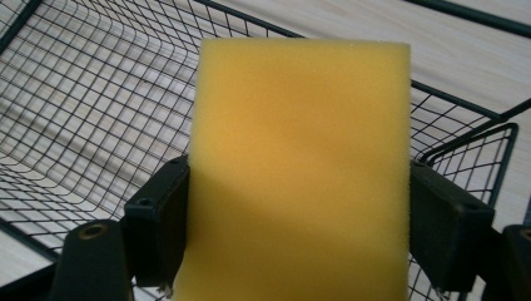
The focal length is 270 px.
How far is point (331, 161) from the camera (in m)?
0.080
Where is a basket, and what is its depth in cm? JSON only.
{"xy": [100, 57], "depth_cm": 24.4}
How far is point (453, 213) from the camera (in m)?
0.065
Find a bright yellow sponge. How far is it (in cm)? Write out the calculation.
Location: (299, 197)
Opposite edges: (191, 169), (407, 172)
Span in the image = sqrt((407 - 191)^2 + (172 - 169)^2) = 216 px
Actual span: about 6.5 cm
Distance from the camera = focal length * actual span / span in the image = 270 * 6.5 / 216 = 8.1 cm
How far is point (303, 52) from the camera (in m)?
0.082
